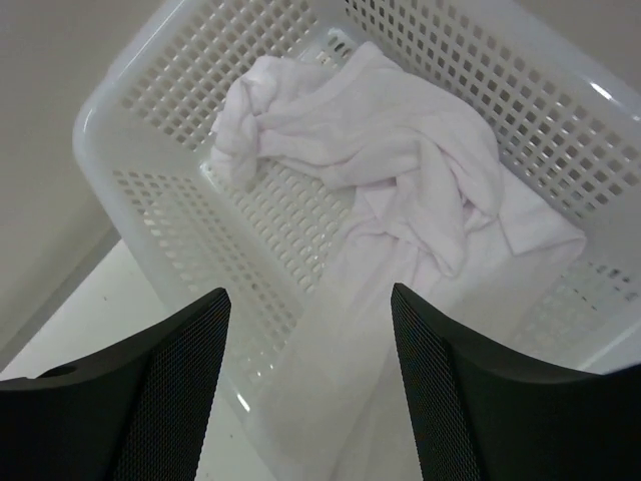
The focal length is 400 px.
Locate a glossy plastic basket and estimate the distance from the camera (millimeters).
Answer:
(230, 50), 311 millimeters

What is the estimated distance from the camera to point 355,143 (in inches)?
12.78

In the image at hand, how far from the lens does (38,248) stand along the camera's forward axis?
38.1cm

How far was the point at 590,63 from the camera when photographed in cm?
18.7

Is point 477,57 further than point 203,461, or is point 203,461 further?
point 203,461

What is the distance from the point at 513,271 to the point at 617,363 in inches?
4.02

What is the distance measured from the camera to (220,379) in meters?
0.241

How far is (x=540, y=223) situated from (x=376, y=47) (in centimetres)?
19.0

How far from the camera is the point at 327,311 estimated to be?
309mm

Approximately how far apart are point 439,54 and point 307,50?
0.129 m

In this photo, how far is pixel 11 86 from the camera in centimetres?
25.7

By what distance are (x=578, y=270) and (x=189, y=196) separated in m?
0.308

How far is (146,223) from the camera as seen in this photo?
11.07 inches

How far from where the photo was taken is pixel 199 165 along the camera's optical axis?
373mm

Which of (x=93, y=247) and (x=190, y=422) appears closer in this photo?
(x=190, y=422)

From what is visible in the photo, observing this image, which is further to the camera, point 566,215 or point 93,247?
point 93,247

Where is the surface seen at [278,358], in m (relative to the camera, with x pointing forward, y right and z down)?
(0.276, -0.030, 0.080)

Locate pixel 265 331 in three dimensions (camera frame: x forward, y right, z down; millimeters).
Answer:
(288, -41, 64)
